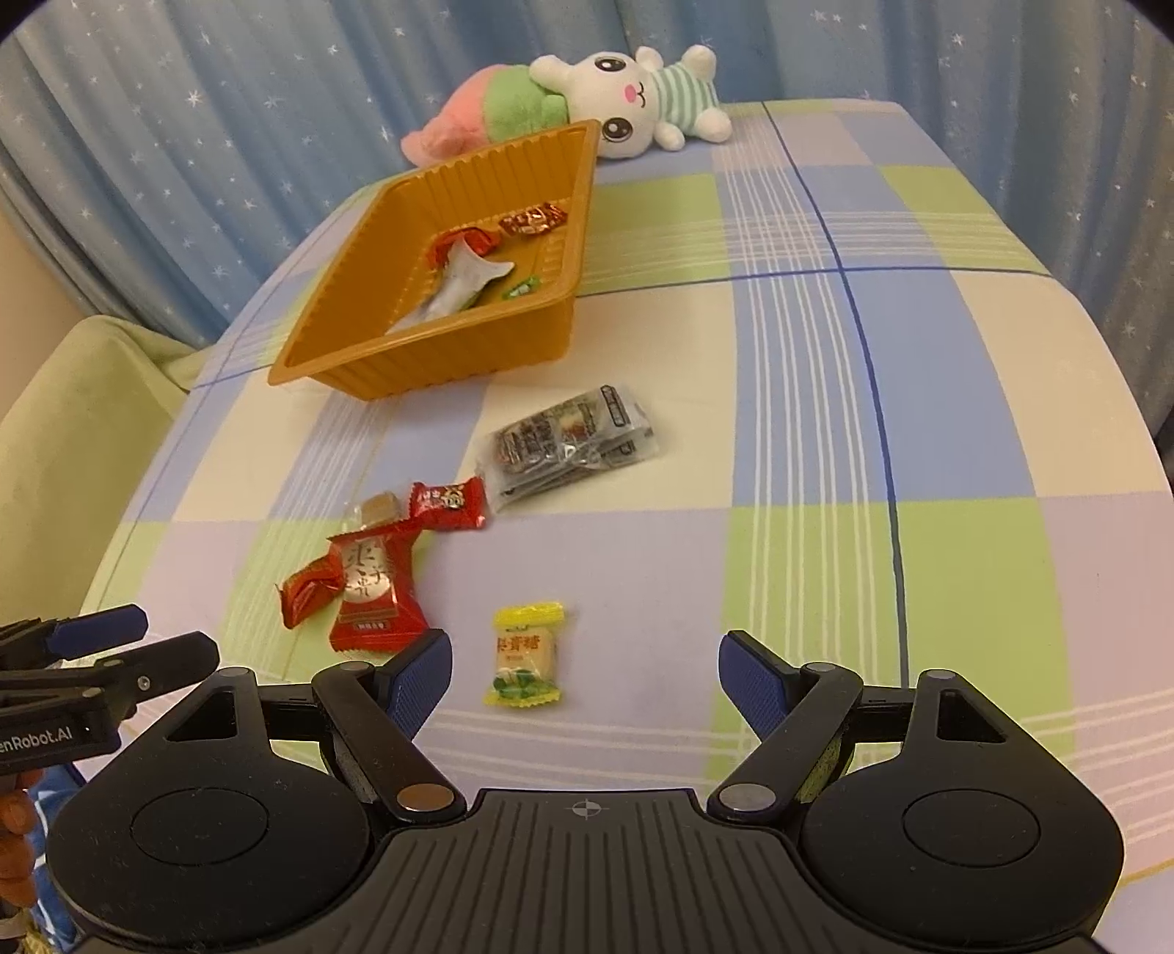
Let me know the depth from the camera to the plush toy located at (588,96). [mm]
Estimated at 419 mm.

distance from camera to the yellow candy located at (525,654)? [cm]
It's about 21.3 cm away.

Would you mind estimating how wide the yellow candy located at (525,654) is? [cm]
About 2.5 cm across.

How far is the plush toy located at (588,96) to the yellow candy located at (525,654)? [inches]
Close to 19.6 in.

